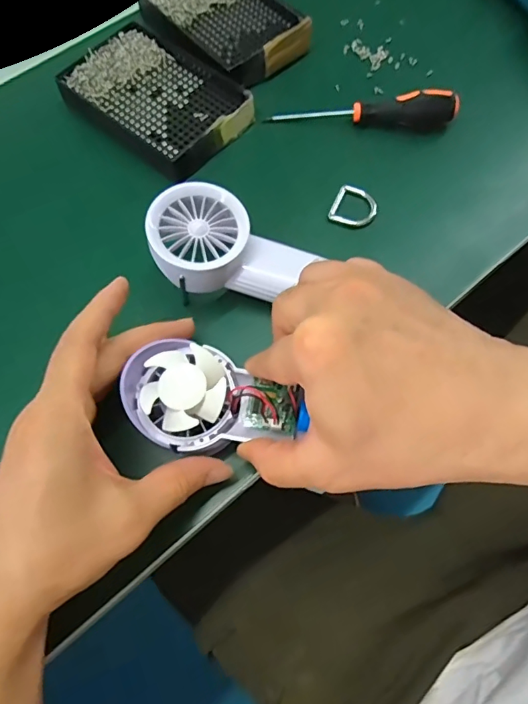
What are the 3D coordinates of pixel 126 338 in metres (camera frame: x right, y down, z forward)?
(-0.078, -0.007, 0.270)

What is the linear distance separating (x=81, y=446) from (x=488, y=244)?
0.333 meters

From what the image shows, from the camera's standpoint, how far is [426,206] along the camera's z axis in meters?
0.391

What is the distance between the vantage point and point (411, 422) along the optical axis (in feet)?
0.603

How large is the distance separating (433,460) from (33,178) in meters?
0.435

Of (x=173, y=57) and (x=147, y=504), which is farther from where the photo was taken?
(x=173, y=57)

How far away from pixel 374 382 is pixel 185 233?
16.6cm

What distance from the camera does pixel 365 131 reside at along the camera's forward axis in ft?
1.257

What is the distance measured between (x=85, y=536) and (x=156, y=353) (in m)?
0.100

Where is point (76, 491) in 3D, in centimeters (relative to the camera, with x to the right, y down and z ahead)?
(-8.4, 6.2, 21.4)

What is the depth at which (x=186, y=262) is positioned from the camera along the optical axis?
0.289 meters

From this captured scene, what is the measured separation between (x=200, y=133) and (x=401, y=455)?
29.0 centimetres

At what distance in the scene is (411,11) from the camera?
0.428m

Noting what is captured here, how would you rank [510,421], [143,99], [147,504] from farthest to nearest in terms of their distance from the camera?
[143,99], [147,504], [510,421]

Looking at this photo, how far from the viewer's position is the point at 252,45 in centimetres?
40.1

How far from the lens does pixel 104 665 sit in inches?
35.79

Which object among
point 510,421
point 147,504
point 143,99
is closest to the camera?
point 510,421

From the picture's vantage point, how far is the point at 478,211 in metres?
0.378

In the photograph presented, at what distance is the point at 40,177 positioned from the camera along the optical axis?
1.467 ft

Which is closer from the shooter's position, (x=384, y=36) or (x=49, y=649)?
(x=49, y=649)

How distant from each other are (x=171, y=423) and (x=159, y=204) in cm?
13.6

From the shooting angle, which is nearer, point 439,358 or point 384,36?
point 439,358

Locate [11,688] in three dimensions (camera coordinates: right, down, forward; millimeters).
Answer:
(-108, 144, 204)
